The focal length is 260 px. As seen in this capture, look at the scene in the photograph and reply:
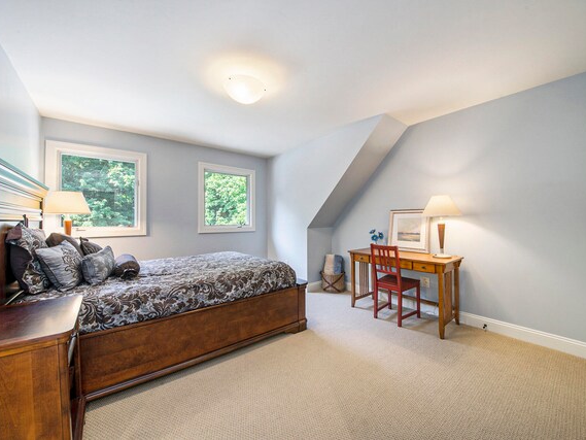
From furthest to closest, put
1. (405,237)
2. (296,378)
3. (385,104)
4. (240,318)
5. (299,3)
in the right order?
(405,237)
(385,104)
(240,318)
(296,378)
(299,3)

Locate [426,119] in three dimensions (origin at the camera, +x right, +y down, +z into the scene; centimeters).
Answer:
(166, -125, 315)

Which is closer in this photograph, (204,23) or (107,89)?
(204,23)

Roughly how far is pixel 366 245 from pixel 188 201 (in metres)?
2.85

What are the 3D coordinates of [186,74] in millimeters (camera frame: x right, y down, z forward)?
(-895, -1235, 2255)

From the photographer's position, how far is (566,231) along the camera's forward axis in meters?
2.20

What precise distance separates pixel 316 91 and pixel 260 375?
2526mm

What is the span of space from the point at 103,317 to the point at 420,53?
9.45ft

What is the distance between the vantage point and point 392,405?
5.40ft

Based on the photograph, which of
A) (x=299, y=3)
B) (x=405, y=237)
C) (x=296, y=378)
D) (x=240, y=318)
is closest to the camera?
(x=299, y=3)

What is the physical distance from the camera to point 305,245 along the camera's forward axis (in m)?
4.25

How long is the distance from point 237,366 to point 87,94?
2906 mm

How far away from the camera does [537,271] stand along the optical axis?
2364 millimetres

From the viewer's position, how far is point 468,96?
8.41 ft

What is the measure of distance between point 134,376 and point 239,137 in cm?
308

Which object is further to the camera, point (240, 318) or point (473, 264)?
point (473, 264)

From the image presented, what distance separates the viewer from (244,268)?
8.25ft

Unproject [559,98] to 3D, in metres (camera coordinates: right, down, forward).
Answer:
(2.39, -1.09, 2.24)

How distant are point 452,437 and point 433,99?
2802mm

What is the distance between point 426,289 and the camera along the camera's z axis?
3.20 m

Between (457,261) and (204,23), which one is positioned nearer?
(204,23)

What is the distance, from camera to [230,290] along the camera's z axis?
7.43 feet

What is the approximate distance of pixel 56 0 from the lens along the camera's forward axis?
1530mm
